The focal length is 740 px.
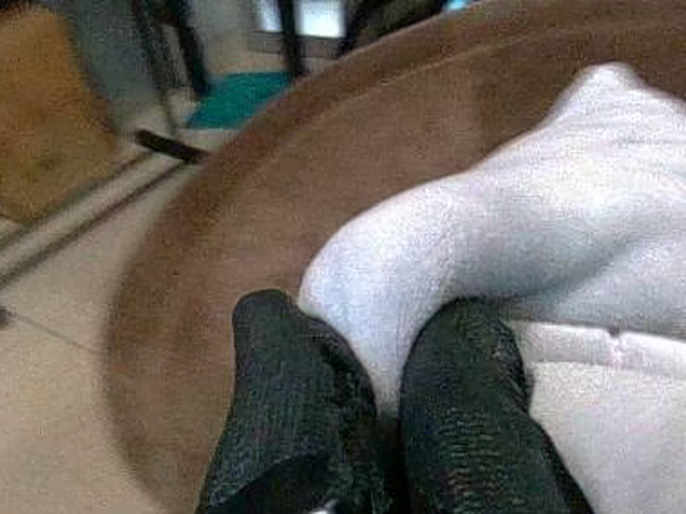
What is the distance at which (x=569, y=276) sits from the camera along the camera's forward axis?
0.092 m

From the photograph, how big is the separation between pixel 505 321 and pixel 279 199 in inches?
18.31

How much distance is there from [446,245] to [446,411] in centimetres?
2.6

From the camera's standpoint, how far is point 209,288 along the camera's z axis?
1.745ft

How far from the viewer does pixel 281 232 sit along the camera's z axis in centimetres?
54.3

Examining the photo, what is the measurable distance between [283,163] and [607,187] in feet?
1.518

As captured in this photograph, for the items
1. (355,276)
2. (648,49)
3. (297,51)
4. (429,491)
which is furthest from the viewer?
(297,51)

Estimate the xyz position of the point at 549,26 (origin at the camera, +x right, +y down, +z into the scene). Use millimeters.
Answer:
(153, -170, 551)

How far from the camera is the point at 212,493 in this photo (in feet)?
0.221

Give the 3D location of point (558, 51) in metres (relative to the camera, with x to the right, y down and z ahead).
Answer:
(0.156, -0.149, 0.540)

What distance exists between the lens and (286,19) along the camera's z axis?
0.908 meters

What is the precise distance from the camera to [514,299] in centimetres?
9.0

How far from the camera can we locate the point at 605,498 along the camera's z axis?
0.066m

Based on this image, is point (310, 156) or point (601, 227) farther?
point (310, 156)

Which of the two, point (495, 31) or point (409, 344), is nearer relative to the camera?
point (409, 344)

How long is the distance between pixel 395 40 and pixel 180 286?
0.263 meters

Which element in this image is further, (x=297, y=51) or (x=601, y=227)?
(x=297, y=51)

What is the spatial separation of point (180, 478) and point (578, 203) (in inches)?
20.39

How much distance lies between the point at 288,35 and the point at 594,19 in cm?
46.4

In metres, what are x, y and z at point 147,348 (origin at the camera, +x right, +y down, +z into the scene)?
(-0.142, 0.067, 0.534)

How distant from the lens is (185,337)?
1.740ft

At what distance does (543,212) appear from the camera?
9.2 cm

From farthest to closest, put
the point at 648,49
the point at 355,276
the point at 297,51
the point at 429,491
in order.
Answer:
the point at 297,51, the point at 648,49, the point at 355,276, the point at 429,491
